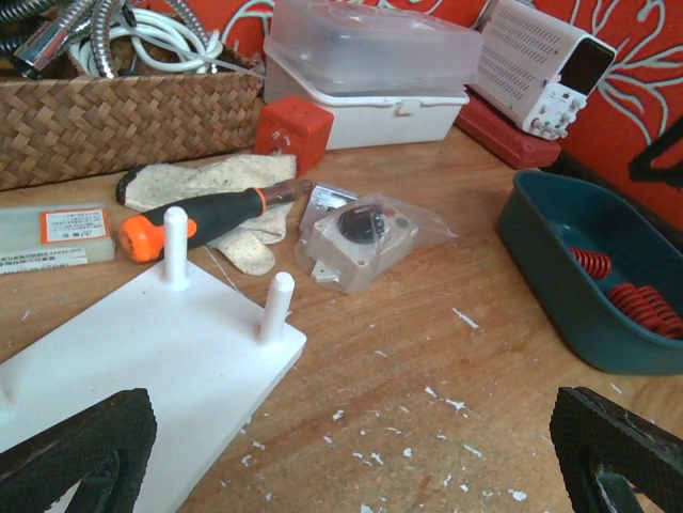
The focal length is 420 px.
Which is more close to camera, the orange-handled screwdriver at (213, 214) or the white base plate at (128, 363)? the white base plate
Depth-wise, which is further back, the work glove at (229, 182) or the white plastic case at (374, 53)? the white plastic case
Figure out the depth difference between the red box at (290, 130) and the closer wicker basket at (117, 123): 83 millimetres
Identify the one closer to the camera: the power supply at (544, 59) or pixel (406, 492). pixel (406, 492)
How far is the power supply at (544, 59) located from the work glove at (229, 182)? 490 millimetres
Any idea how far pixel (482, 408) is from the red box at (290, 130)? 309 millimetres
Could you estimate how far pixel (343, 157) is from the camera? 513 millimetres
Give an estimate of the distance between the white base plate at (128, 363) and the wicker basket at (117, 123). 208 millimetres
